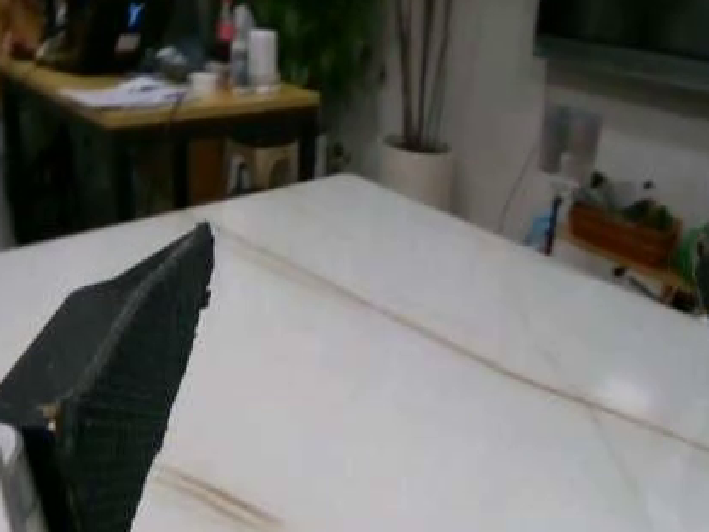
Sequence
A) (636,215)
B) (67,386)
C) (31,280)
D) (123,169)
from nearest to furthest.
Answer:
(67,386) → (31,280) → (123,169) → (636,215)

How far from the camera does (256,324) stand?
64.0cm

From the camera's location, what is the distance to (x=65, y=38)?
1882mm

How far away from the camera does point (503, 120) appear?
2507 mm

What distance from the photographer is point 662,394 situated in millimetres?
580

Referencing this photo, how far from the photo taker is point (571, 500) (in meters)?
0.451

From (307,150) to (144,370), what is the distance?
196.1cm

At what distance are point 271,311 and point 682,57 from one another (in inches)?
72.30

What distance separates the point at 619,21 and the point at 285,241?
1.725 meters

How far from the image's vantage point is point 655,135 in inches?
80.88

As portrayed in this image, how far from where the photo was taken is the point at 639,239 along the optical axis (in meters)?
1.884

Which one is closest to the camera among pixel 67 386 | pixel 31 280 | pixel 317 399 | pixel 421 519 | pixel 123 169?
pixel 67 386

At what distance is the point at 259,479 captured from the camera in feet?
1.490

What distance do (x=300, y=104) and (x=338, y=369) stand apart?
1.443 m

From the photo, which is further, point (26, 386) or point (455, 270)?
point (455, 270)

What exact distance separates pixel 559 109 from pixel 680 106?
54.9 cm

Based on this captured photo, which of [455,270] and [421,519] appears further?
[455,270]

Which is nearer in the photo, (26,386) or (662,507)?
(26,386)

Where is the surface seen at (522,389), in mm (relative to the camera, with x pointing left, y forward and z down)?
(-178, 573, 97)

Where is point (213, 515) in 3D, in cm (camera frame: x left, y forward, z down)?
(10.4, 42.4, 13.9)

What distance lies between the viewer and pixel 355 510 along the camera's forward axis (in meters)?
0.435

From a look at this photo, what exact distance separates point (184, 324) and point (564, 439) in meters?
0.481

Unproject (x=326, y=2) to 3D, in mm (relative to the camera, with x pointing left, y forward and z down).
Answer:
(126, 2525, -917)
